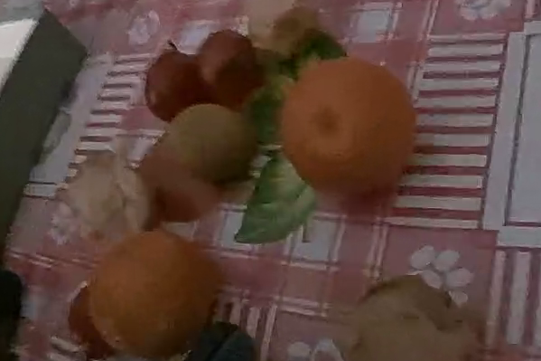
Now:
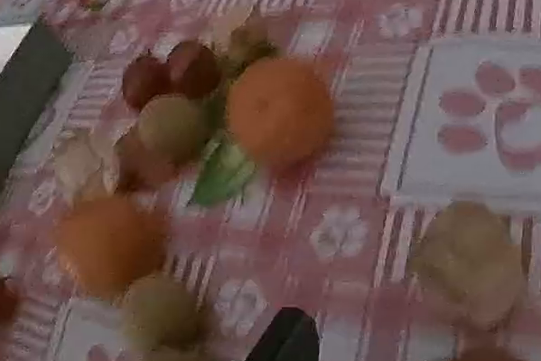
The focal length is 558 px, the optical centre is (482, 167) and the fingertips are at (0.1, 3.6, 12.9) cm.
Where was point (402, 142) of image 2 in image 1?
[504, 161]
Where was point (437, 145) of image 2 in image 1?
out of view
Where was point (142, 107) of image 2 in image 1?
[172, 116]
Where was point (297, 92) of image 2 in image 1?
[371, 103]
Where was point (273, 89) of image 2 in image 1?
[341, 99]
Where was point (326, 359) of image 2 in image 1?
out of view
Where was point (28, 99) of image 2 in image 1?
[39, 103]
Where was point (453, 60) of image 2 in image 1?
out of view
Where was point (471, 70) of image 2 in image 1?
out of view
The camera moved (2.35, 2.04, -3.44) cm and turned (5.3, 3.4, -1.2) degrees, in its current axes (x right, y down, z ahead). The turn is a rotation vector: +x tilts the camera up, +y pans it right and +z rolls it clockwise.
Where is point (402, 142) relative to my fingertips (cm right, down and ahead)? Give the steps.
In image 1: (504, 161)
Lens distortion: small
Without the rotation = (504, 161) rotated by (-5.3, -3.4, 1.2) degrees = (470, 213)
Shift in y = 213 - 142 = 71 px
Pixels from centre = 213 - 167 = 46 px
Depth = (focal length · move down - pixels from centre · move ahead) / shift = (558 · 2.04 - 46 · (-3.44)) / 71 = (1138.32 - (-158.24)) / 71 = 1296.56 / 71 = 18.3 cm
Right of the camera = (x - centre x) · depth / focal length = (402 - 482) · 18.3 / 558 = -2.6 cm
Down from the camera = (y - centre y) · depth / focal length = (142 - 167) · 18.3 / 558 = -0.8 cm
From the fingertips = (right, down, depth) - fingertips = (-2.6, -0.8, 18.3) - (0.1, 3.6, 12.9) = (-2.7, -4.4, 5.4) cm
Is that point where the fingertips would close? no
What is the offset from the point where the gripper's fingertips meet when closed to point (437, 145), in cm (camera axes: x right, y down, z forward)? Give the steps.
In image 1: out of view, so can't triangulate
Estimated depth ≈ 18.3 cm
Right of the camera = (x - centre x) · depth / focal length = (437 - 482) · 18.3 / 558 = -1.5 cm
Down from the camera = (y - centre y) · depth / focal length = (145 - 167) · 18.3 / 558 = -0.7 cm
From the fingertips = (right, down, depth) - fingertips = (-1.5, -0.7, 18.3) - (0.1, 3.6, 12.9) = (-1.6, -4.3, 5.4) cm
Is that point where the fingertips would close? no
